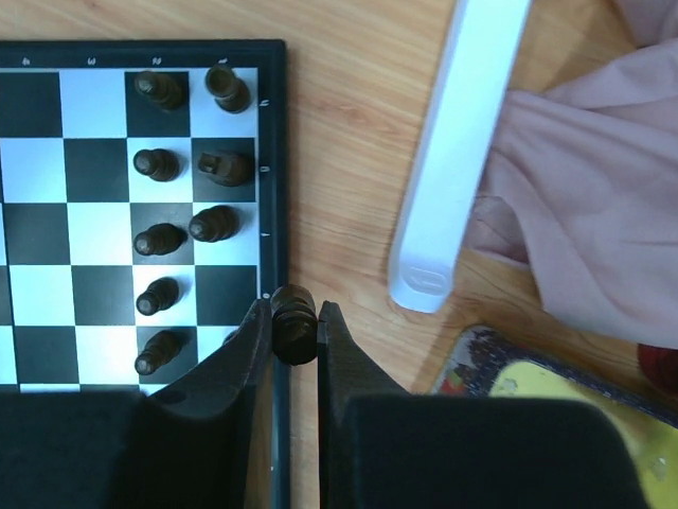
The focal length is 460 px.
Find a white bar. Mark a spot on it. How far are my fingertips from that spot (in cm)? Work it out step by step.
Where the fingertips would meet: at (300, 311), depth ≈ 14.9 cm
White bar: at (458, 159), depth ≈ 22.0 cm
Ahead = object depth - fingertip depth = 22.0 - 14.9 = 7.1 cm
Right of the fingertips ≈ 7.3 cm
Down from the fingertips ≈ -6.4 cm
Total distance = √(ahead² + right² + down²) = √(7.1² + 7.3² + (-6.4)²) = 12.0 cm
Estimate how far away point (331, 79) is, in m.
0.23
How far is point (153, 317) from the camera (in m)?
0.23
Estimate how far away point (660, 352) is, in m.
0.25
